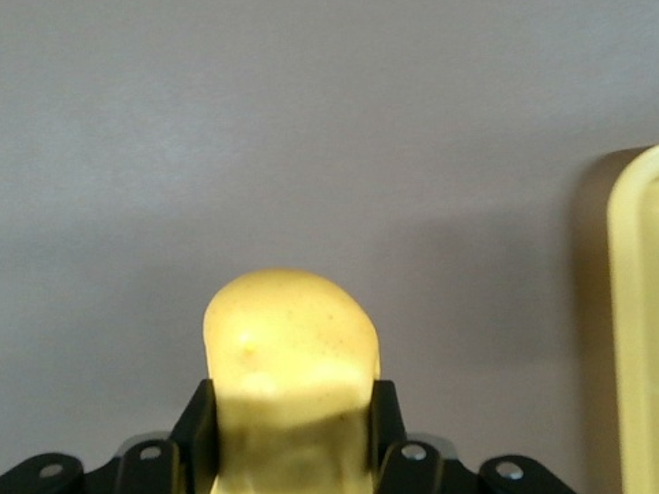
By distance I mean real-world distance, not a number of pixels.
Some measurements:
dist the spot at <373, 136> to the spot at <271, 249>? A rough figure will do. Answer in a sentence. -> Taking depth into account, the spot at <373, 136> and the spot at <271, 249> are 10 centimetres apart.
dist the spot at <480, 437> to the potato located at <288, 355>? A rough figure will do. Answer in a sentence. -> Taking depth into account, the spot at <480, 437> and the potato located at <288, 355> are 25 centimetres apart.
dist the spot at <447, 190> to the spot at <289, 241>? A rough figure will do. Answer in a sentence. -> Taking depth into account, the spot at <447, 190> and the spot at <289, 241> are 10 centimetres apart.
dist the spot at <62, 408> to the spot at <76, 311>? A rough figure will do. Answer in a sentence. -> Taking depth into account, the spot at <62, 408> and the spot at <76, 311> are 7 centimetres apart.
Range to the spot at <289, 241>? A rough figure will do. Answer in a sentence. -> The spot at <289, 241> is at a depth of 34 centimetres.
